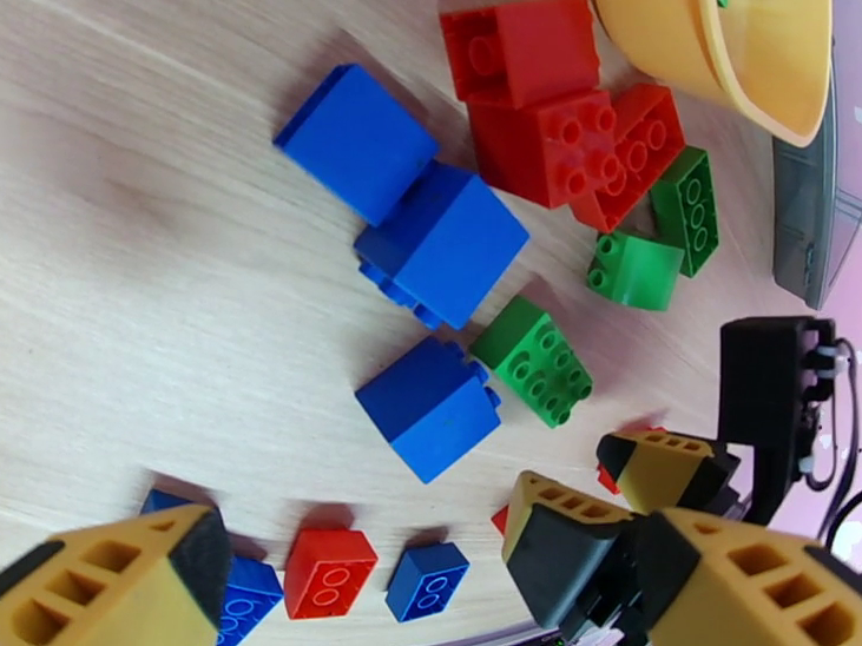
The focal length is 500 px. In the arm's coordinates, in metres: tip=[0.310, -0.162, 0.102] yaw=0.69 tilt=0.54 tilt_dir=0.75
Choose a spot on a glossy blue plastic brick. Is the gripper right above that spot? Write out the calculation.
Glossy blue plastic brick: pixel (351, 134)
Where the gripper would land: (292, 339)
Offset right in the image ≈ 0.019 m
Offset up in the image ≈ 0.067 m
Image right, in the arm's axes = (cos(yaw), sin(yaw)) = (cos(0.69), sin(0.69)) = (0.771, 0.637)
Image up, in the arm's axes = (-sin(yaw), cos(yaw)) = (-0.637, 0.771)
Move = offset right × image right + offset up × image up = 0.019 × (0.771, 0.637) + 0.067 × (-0.637, 0.771) = (-0.028, 0.064) m
New position = tip + move = (0.310, -0.162) + (-0.028, 0.064) = (0.282, -0.098) m
Distance to move = √((-0.028)² + 0.064²) = 0.070 m
Lined up (within 0.02 m)? 0.070 ≥ 0.02, so no
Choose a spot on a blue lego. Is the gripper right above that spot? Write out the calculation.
Blue lego: pixel (440, 254)
Where the gripper would land: (292, 339)
Offset right in the image ≈ 0.038 m
Offset up in the image ≈ 0.033 m
Image right, in the arm's axes = (cos(yaw), sin(yaw)) = (cos(0.69), sin(0.69)) = (0.771, 0.637)
Image up, in the arm's axes = (-sin(yaw), cos(yaw)) = (-0.637, 0.771)
Move = offset right × image right + offset up × image up = 0.038 × (0.771, 0.637) + 0.033 × (-0.637, 0.771) = (0.008, 0.050) m
New position = tip + move = (0.310, -0.162) + (0.008, 0.050) = (0.318, -0.112) m
Distance to move = √(0.008² + 0.050²) = 0.051 m
Lined up (within 0.02 m)? 0.051 ≥ 0.02, so no
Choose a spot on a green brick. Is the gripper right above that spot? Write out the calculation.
Green brick: pixel (521, 345)
Where the gripper would land: (292, 339)
Offset right in the image ≈ 0.084 m
Offset up in the image ≈ -0.016 m
Image right, in the arm's axes = (cos(yaw), sin(yaw)) = (cos(0.69), sin(0.69)) = (0.771, 0.637)
Image up, in the arm's axes = (-sin(yaw), cos(yaw)) = (-0.637, 0.771)
Move = offset right × image right + offset up × image up = 0.084 × (0.771, 0.637) + (-0.016) × (-0.637, 0.771) = (0.075, 0.041) m
New position = tip + move = (0.310, -0.162) + (0.075, 0.041) = (0.385, -0.121) m
Distance to move = √(0.075² + 0.041²) = 0.085 m
Lined up (within 0.02 m)? 0.085 ≥ 0.02, so no
